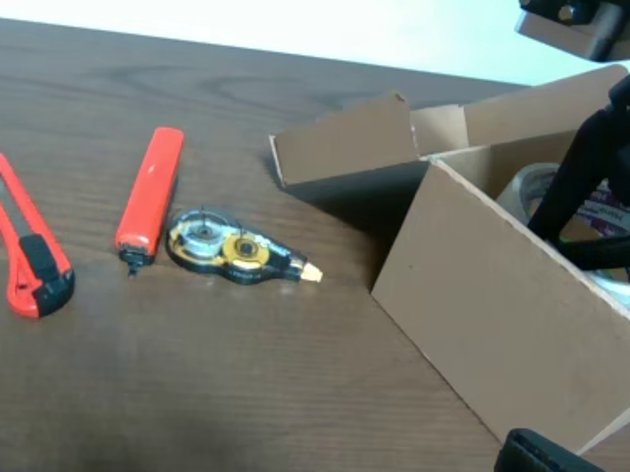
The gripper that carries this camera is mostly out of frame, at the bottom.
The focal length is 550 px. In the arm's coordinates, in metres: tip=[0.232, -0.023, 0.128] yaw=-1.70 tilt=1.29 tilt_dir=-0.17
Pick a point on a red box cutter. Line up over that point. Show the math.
Red box cutter: at (39, 266)
Spot straight below the gripper: below the image
Offset right in the image ≈ -0.088 m
Offset up in the image ≈ 0.167 m
Image right, in the arm's axes = (cos(yaw), sin(yaw)) = (cos(-1.70), sin(-1.70)) = (-0.129, -0.992)
Image up, in the arm's axes = (-sin(yaw), cos(yaw)) = (0.992, -0.129)
Move = offset right * image right + offset up * image up = -0.088 * (-0.129, -0.992) + 0.167 * (0.992, -0.129) = (0.177, 0.066) m
New position = tip + move = (0.232, -0.023) + (0.177, 0.066) = (0.409, 0.043) m
Distance to move = sqrt(0.177^2 + 0.066^2) = 0.189 m
Already lined up (within 0.02 m)? 0.189 >= 0.02, so no
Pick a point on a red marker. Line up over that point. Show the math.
Red marker: at (152, 195)
Spot straight below the gripper: below the image
Offset right in the image ≈ -0.036 m
Offset up in the image ≈ 0.213 m
Image right, in the arm's axes = (cos(yaw), sin(yaw)) = (cos(-1.70), sin(-1.70)) = (-0.129, -0.992)
Image up, in the arm's axes = (-sin(yaw), cos(yaw)) = (0.992, -0.129)
Move = offset right * image right + offset up * image up = -0.036 * (-0.129, -0.992) + 0.213 * (0.992, -0.129) = (0.216, 0.008) m
New position = tip + move = (0.232, -0.023) + (0.216, 0.008) = (0.448, -0.015) m
Distance to move = sqrt(0.216^2 + 0.008^2) = 0.216 m
Already lined up (within 0.02 m)? 0.216 >= 0.02, so no
